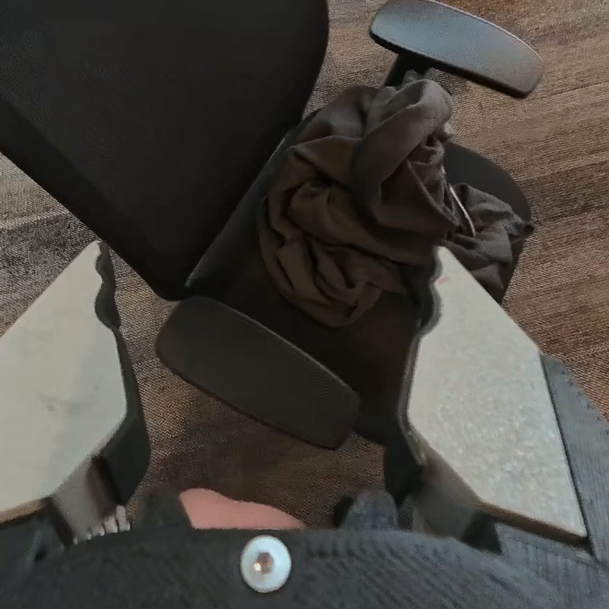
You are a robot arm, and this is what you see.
<question>Depth reading at the spot at (32, 93), in centimeters?</question>
<answer>27.2 cm</answer>
<question>Distance of the spot at (478, 392) relative to the spot at (32, 93), in centimeters?</question>
<answer>34.6 cm</answer>
<question>Give the depth of the spot at (555, 474) relative to the camera. (in centimeters)</question>
<answer>6.9 cm</answer>
<question>How far off is the spot at (297, 62) from whoever took this picture, in centimeters?</question>
<answer>53.3 cm</answer>
<question>Please report the distance between the lens and the spot at (574, 350). (in centimeters)</question>
<answer>111.9 cm</answer>
<question>Depth order question: does the spot at (478, 392) come after the spot at (17, 177) going away from the camera?</question>
<answer>no</answer>
<question>For this image, determine the depth of the spot at (201, 397). (in centimeters)</question>
<answer>107.3 cm</answer>
